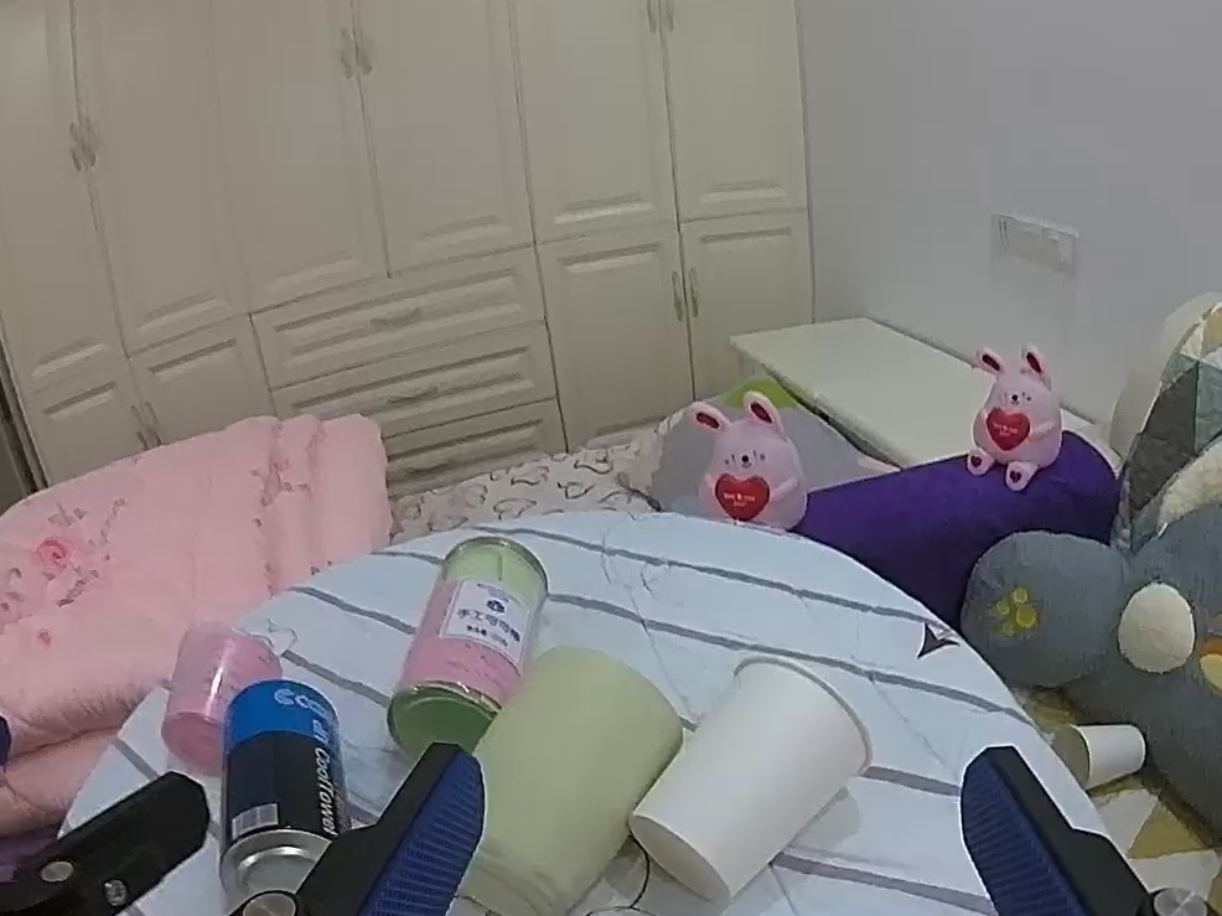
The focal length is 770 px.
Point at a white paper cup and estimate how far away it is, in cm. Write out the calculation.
Position in the image: (752, 786)
Opposite edges: (656, 865), (831, 690)
Span in the image = √((831 − 656)² + (865 − 690)²) = 247 px
True span ≈ 10.0 cm
Distance from the camera = focal length × true span ÷ span in the image = 770 × 10.0 ÷ 247 = 31.2 cm
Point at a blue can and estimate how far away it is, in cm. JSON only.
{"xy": [281, 765], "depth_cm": 29.1}
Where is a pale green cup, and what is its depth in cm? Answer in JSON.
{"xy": [567, 783], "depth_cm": 28.3}
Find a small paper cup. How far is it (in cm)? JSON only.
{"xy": [1106, 749], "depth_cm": 68.0}
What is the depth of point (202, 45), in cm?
124.1
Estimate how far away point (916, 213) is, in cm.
158.4
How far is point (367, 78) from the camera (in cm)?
147.2
